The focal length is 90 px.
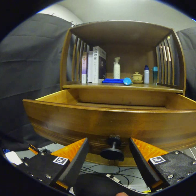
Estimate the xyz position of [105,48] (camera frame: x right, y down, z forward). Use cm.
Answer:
(4.9, -45.4, 61.3)

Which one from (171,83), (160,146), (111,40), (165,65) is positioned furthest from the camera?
(111,40)

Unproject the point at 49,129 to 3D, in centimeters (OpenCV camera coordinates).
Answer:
(-12.4, 8.6, 18.6)

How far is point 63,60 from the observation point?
35.2 cm

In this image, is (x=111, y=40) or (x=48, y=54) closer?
(x=111, y=40)

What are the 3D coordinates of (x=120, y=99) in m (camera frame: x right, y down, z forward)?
(0.111, 0.011, 0.434)

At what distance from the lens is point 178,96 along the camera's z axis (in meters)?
0.241

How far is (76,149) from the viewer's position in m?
0.105

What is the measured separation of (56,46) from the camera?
2.849 ft

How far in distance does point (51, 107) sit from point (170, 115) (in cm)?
21.1

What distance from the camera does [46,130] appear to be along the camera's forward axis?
0.638 feet

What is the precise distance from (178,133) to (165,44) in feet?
1.742

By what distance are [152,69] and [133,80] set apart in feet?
0.737

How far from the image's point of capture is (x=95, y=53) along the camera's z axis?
0.474 meters

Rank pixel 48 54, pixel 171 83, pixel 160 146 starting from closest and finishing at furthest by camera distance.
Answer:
1. pixel 160 146
2. pixel 171 83
3. pixel 48 54

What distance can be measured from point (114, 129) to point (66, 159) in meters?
0.092

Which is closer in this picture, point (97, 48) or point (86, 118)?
point (86, 118)

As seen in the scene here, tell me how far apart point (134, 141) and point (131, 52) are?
2.258 feet

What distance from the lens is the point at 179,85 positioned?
25.0 centimetres

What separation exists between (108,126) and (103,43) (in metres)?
0.712

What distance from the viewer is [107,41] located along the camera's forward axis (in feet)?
1.791

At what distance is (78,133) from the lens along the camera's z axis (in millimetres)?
158

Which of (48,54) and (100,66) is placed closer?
(100,66)
